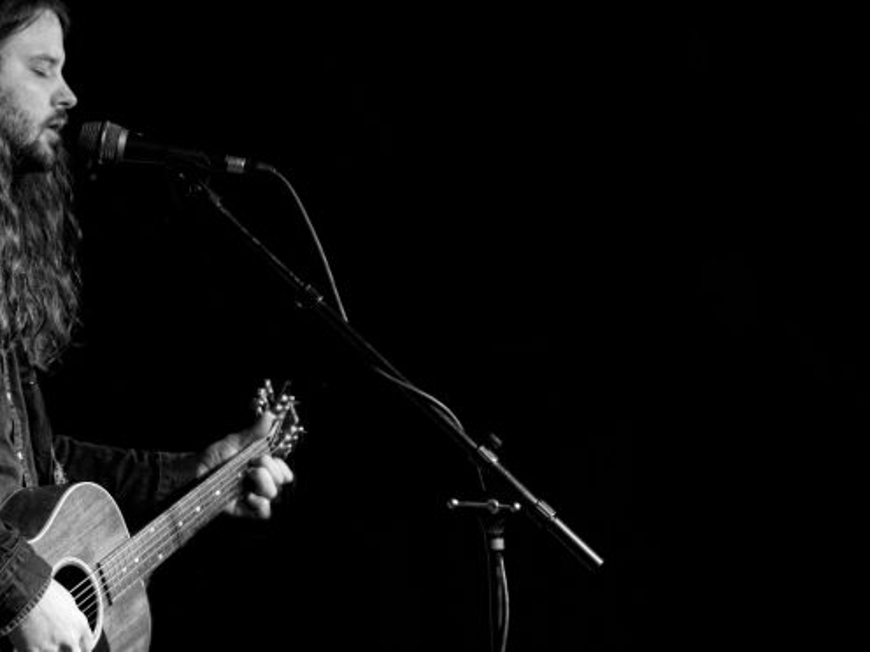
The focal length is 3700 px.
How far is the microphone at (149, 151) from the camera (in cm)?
426.3
